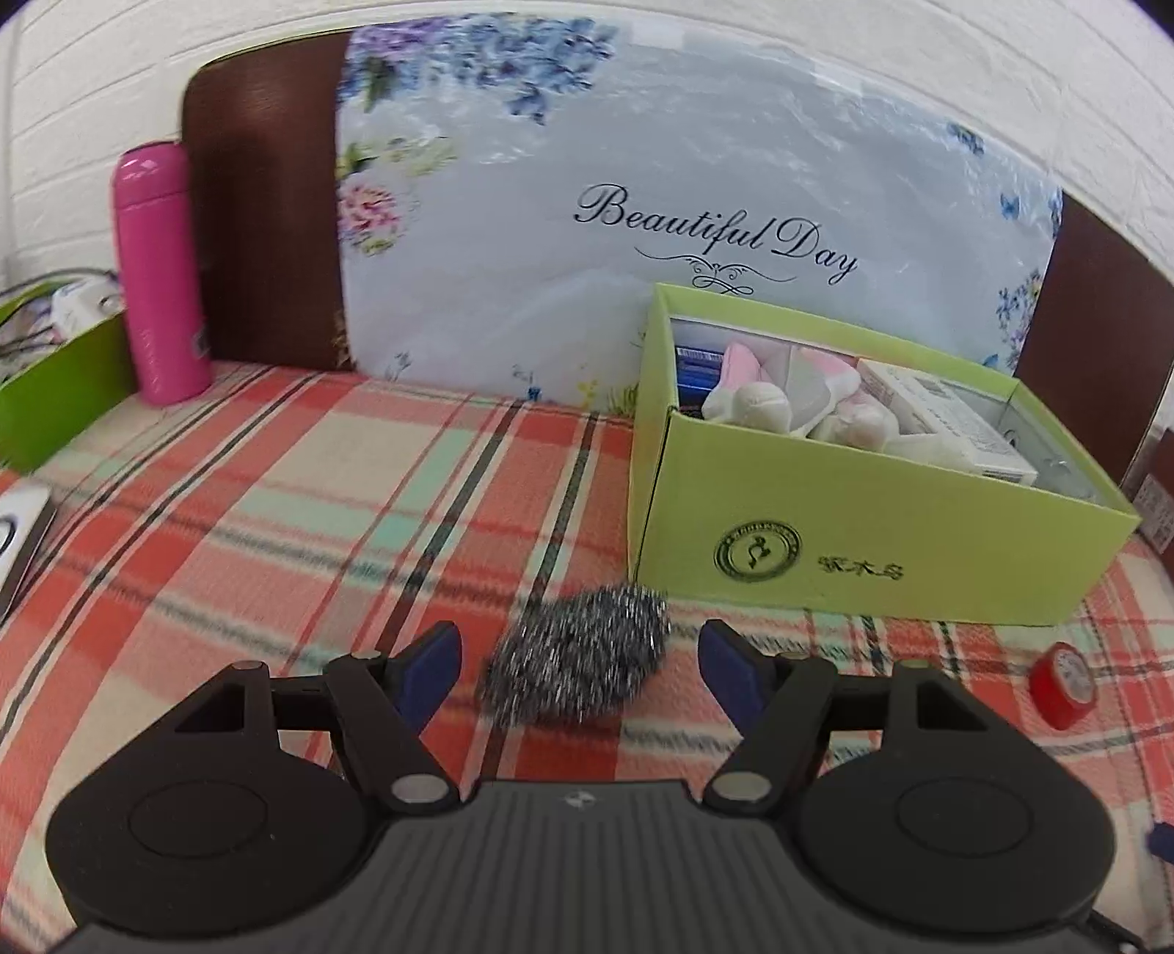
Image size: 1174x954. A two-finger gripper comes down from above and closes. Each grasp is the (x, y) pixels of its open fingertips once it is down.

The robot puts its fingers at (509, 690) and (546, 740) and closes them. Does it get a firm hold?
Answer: No

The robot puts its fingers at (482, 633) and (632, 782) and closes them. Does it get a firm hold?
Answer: Yes

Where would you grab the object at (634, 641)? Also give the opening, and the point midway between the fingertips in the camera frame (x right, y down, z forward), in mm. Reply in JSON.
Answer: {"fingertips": [[542, 602], [612, 777]], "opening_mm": 77, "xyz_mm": [-2, 65, 183]}

